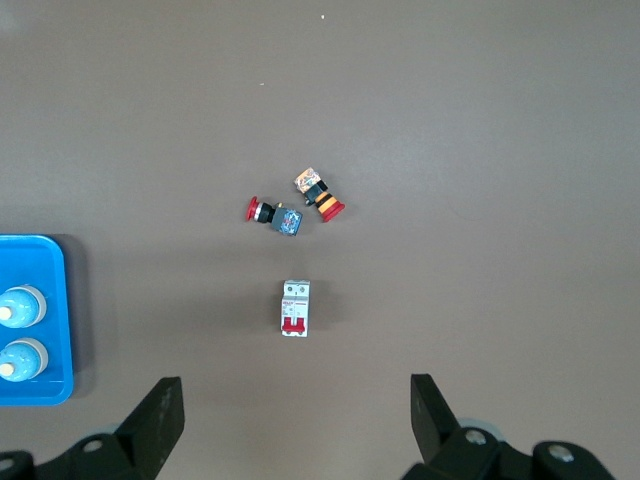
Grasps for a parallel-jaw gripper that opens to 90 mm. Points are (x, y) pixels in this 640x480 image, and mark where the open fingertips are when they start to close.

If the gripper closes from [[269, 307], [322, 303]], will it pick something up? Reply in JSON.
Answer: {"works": true}

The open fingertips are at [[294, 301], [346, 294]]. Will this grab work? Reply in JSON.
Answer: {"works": false, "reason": "finger_hits_object"}

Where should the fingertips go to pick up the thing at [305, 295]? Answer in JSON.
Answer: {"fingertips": [[276, 306], [315, 306]]}

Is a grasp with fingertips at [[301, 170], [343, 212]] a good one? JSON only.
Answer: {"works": true}

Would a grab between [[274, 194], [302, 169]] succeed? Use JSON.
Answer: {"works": false, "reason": "finger_hits_object"}

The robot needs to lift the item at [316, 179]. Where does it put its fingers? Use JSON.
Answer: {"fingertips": [[304, 207], [332, 182]]}

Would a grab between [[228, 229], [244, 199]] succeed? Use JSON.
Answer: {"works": false, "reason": "misses"}

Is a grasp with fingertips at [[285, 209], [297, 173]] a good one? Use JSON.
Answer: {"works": false, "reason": "finger_hits_object"}

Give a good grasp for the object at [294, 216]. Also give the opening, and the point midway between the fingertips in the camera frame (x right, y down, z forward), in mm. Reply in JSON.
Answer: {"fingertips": [[269, 232], [282, 197]], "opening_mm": 55, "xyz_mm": [-68, -39, 572]}

